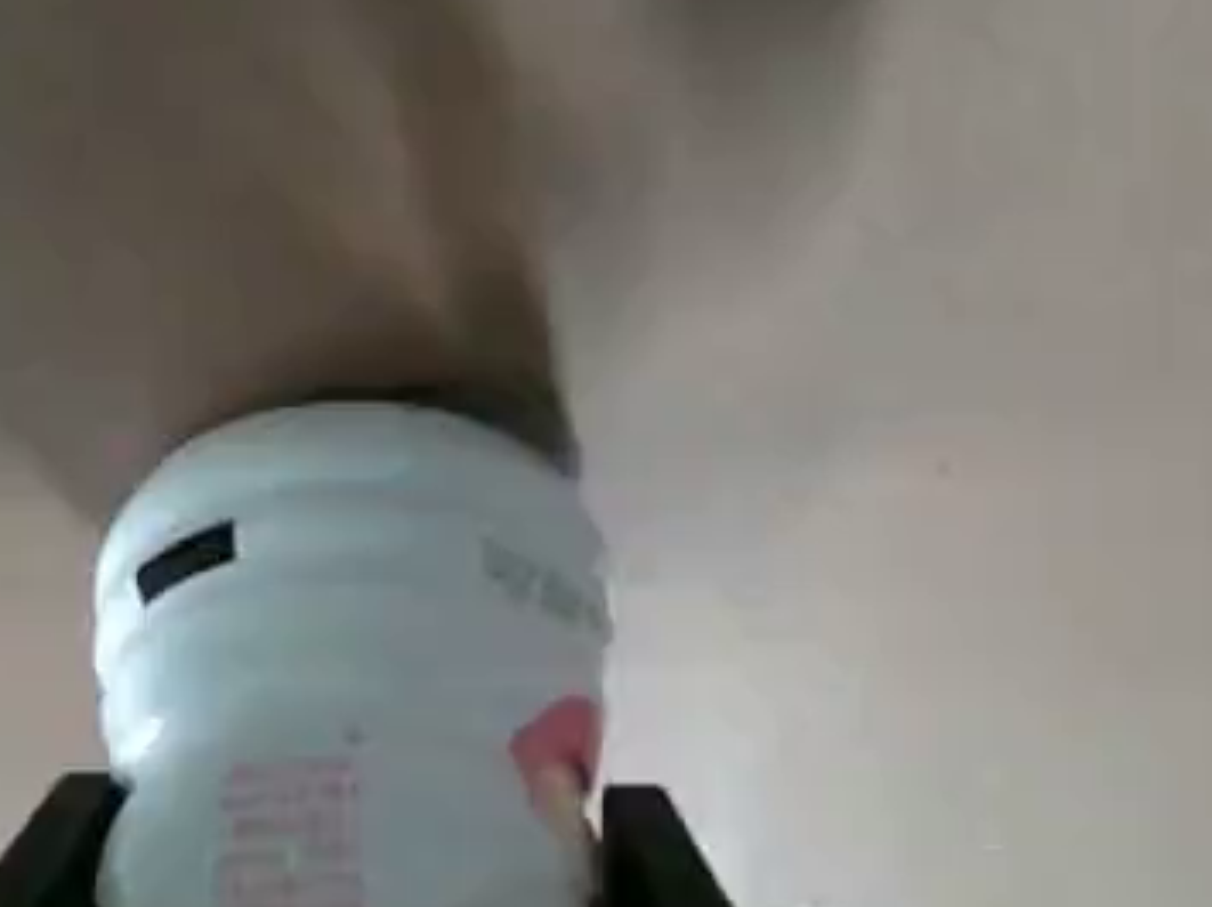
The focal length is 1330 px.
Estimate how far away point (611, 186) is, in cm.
12.6
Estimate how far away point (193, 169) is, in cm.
12.1
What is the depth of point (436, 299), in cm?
13.8
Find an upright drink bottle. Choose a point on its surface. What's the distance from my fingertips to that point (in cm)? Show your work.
Where the fingertips would meet: pixel (373, 830), depth ≈ 15.6 cm
Upright drink bottle: pixel (344, 860), depth ≈ 11.3 cm
Ahead = object depth - fingertip depth = 11.3 - 15.6 = -4.3 cm
Right of the fingertips ≈ 0.0 cm
Down from the fingertips ≈ -1.1 cm
Distance = √(ahead² + right² + down²) = √((-4.3)² + 0.0² + (-1.1)²) = 4.4 cm
